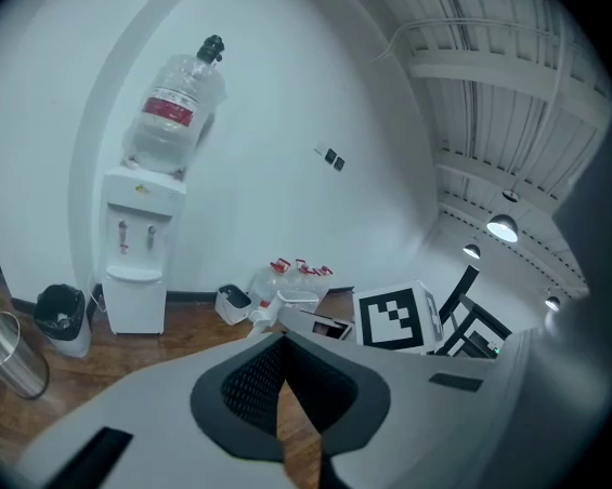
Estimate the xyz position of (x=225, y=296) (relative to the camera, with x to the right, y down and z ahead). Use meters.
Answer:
(-0.569, 0.382, 1.053)

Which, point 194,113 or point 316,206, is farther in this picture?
point 316,206

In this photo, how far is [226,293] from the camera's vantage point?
107.9cm

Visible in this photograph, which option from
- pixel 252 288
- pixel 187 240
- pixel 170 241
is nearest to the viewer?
pixel 170 241

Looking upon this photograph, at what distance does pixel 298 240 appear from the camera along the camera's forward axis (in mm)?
1365

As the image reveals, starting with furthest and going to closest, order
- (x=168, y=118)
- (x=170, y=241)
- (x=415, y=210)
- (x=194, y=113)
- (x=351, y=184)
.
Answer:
(x=415, y=210) > (x=351, y=184) > (x=170, y=241) > (x=194, y=113) > (x=168, y=118)

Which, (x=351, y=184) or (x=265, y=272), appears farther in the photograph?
(x=351, y=184)

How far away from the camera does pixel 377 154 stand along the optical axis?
1484mm

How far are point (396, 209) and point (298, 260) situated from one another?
183.2 centimetres

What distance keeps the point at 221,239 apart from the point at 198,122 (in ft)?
2.216

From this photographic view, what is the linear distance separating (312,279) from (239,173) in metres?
1.022

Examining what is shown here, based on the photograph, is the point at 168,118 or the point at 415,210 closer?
the point at 168,118

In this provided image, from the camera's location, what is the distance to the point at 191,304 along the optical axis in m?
0.980

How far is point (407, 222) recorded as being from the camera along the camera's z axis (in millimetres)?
2908

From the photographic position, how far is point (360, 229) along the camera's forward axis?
6.259ft

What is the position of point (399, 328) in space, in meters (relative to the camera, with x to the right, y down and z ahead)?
(0.079, 0.070, 0.121)

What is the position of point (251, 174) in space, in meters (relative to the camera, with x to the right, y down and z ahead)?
(-0.310, -0.412, 0.876)

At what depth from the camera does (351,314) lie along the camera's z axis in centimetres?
206.7

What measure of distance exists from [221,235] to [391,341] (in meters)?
1.019

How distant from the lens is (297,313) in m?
0.209

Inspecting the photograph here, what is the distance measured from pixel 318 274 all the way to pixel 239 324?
0.802 metres

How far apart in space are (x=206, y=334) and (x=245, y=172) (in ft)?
3.432

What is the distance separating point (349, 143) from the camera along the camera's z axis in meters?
1.211
